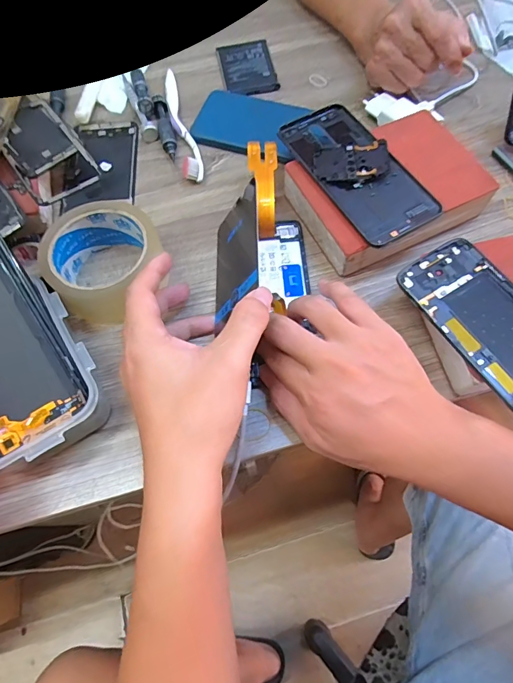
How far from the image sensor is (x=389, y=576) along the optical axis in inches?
34.67

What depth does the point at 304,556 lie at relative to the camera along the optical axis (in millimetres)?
957

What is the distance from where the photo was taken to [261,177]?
1.270 feet

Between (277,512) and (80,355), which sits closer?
(80,355)

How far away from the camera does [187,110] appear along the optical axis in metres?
0.463

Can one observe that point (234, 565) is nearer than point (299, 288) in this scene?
No

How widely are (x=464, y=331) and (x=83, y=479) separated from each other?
31.4 cm

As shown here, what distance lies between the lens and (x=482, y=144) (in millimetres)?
439

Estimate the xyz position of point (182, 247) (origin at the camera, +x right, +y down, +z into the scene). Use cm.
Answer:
(-7.1, -9.1, 39.8)

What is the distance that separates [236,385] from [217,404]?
1.7 centimetres

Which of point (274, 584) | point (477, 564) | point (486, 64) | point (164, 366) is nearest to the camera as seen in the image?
point (164, 366)

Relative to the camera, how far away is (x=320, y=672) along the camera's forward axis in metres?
0.855

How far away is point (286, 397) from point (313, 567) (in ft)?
2.635

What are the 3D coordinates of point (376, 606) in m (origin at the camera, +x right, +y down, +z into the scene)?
(0.253, 0.561, 0.869)

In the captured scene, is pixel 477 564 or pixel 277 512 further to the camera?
pixel 277 512

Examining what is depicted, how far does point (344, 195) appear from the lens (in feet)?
1.202

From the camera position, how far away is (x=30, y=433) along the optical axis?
29.0 cm

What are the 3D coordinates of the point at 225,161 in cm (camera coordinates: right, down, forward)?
(-3.3, -19.4, 44.2)

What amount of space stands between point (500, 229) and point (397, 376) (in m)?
0.226

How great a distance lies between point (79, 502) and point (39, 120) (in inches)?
14.71

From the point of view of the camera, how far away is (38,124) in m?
0.416

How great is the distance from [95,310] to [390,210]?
27.8 centimetres

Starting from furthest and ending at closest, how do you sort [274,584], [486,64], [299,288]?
[274,584], [486,64], [299,288]
